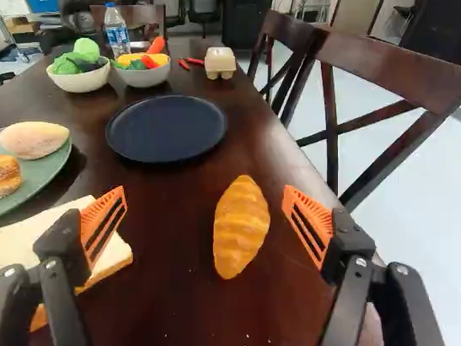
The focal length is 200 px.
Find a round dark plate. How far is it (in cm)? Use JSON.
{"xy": [165, 128], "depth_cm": 43.6}
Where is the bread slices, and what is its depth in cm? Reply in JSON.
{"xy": [19, 242], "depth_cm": 20.8}
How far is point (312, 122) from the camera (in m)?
1.747
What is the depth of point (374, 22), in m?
3.975
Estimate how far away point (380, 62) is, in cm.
39.8
